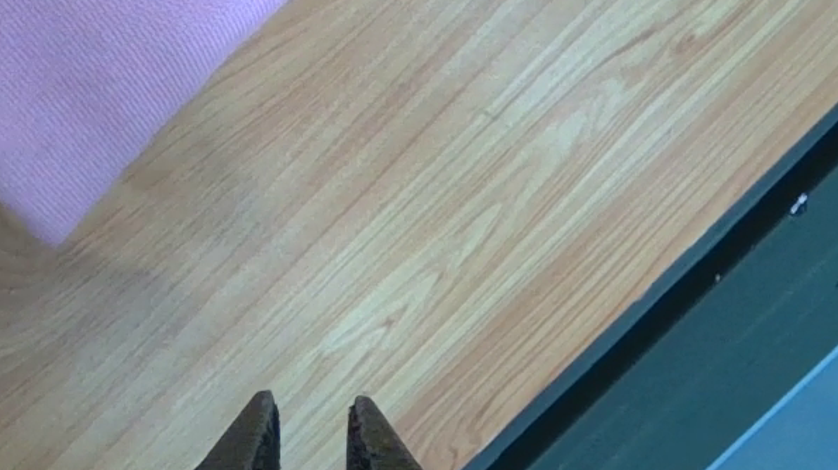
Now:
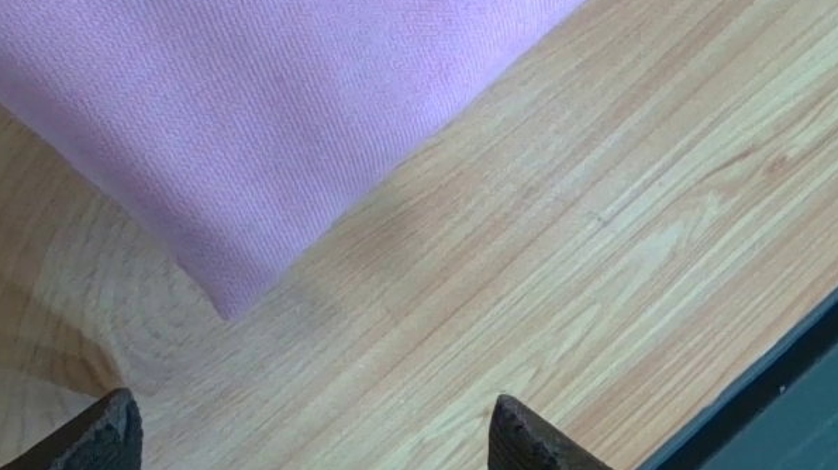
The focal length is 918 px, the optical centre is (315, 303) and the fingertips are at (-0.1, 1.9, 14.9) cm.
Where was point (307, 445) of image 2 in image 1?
[193, 366]
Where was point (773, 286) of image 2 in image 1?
[697, 172]
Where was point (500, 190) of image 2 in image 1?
[366, 89]
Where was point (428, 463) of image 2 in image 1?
[333, 376]
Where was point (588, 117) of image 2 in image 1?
[456, 4]
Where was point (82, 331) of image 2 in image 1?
out of view
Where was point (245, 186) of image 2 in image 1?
[33, 104]
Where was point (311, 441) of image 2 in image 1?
[197, 362]
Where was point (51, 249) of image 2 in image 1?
out of view
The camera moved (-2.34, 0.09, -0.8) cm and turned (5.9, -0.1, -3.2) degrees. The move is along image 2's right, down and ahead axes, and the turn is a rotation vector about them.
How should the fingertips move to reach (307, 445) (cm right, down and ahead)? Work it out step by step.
Match in image 1: (193, 366)
Lens distortion: small
Corrected for the turn = (193, 366) rotated by (-5.9, 0.1, 3.2) degrees = (187, 455)
Parallax in x = 187 - 307 = -120 px
Pixels from centre = 187 - 315 = -128 px
Depth = (focal length * move right - pixels from centre * move ahead) / parallax = (918 * (-2.34) - (-128) * (-0.8)) / (-120) = (-2148.12 - 102.4) / (-120) = -2250.52 / (-120) = 18.8 cm
Right of the camera = (x - centre x) * depth / focal length = (307 - 315) * 18.8 / 918 = -0.2 cm
Down from the camera = (y - centre y) * depth / focal length = (445 - 303) * 18.8 / 918 = 2.9 cm
From the fingertips = (right, down, depth) - fingertips = (-0.2, 2.9, 18.8) - (-0.1, 1.9, 14.9) = (-0.1, 1.0, 3.9) cm
Between the fingers? no
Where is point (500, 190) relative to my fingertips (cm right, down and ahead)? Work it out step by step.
Match in image 1: (366, 89)
Lens distortion: small
Corrected for the turn = (366, 89) rotated by (-5.9, 0.1, 3.2) degrees = (376, 190)
Parallax in x = 376 - 500 = -124 px
Pixels from centre = 376 - 315 = 61 px
Depth = (focal length * move right - pixels from centre * move ahead) / parallax = (918 * (-2.34) - 61 * (-0.8)) / (-124) = (-2148.12 - (-48.8)) / (-124) = -2099.32 / (-124) = 16.9 cm
Right of the camera = (x - centre x) * depth / focal length = (500 - 315) * 16.9 / 918 = 3.4 cm
Down from the camera = (y - centre y) * depth / focal length = (190 - 303) * 16.9 / 918 = -2.1 cm
From the fingertips = (right, down, depth) - fingertips = (3.4, -2.1, 16.9) - (-0.1, 1.9, 14.9) = (3.5, -4.0, 2.0) cm
Between the fingers? no
